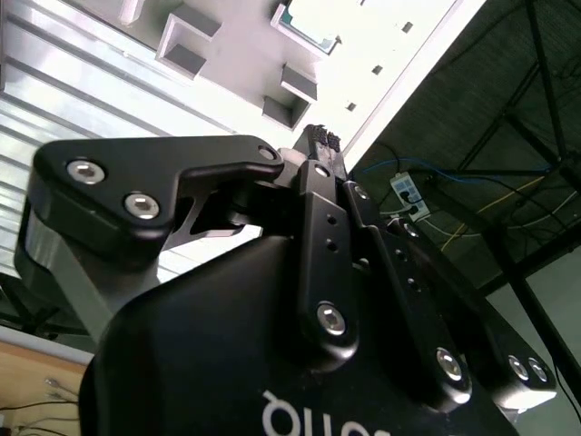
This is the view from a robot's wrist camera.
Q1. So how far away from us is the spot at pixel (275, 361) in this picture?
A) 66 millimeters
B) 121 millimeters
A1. A)

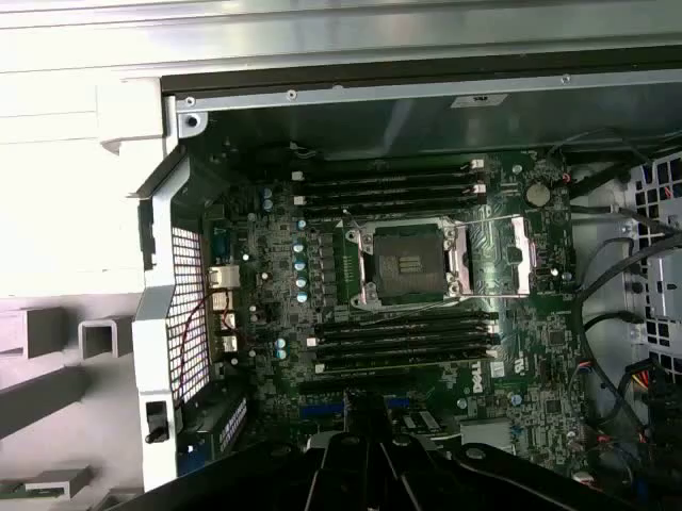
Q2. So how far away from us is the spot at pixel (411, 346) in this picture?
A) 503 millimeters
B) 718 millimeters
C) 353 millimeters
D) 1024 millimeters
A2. C)

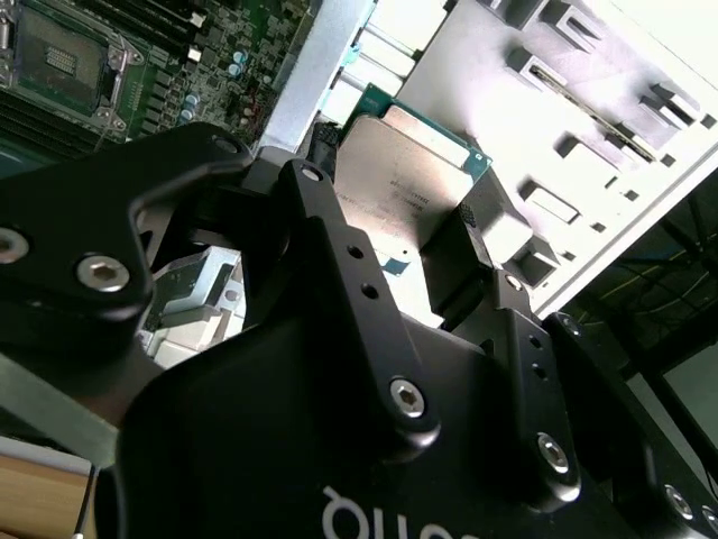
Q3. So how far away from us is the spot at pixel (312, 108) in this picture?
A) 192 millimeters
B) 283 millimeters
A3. A)

